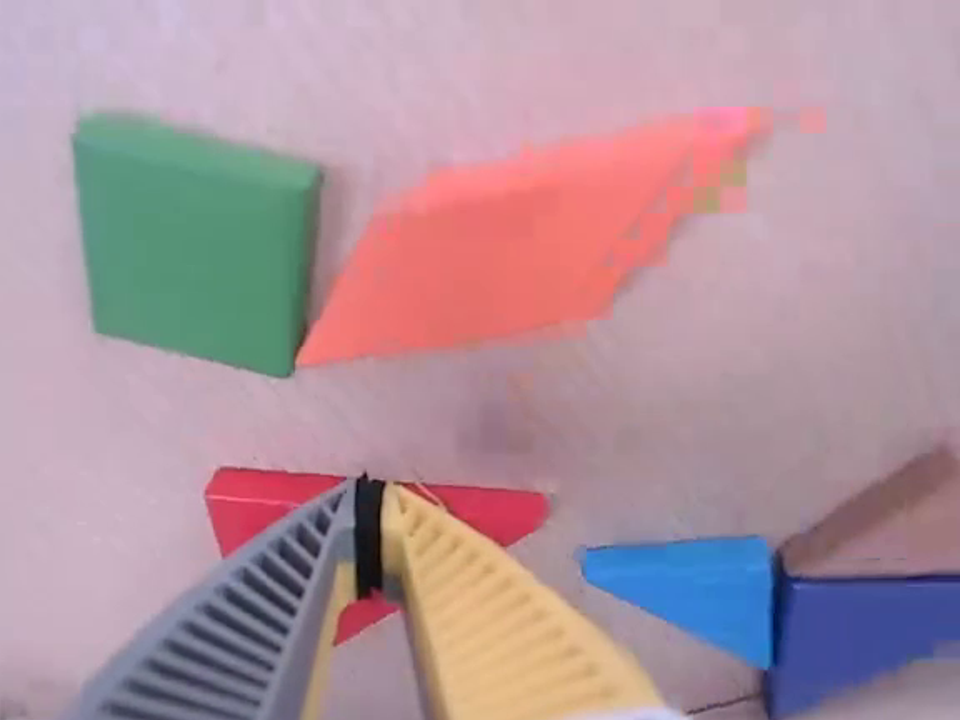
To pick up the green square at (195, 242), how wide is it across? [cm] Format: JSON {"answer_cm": 3.5}
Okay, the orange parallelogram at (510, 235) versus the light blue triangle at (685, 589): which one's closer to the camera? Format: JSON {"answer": "orange parallelogram"}
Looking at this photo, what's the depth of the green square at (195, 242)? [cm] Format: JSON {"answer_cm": 11.1}
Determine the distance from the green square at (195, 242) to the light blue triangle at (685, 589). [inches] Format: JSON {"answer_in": 4.2}
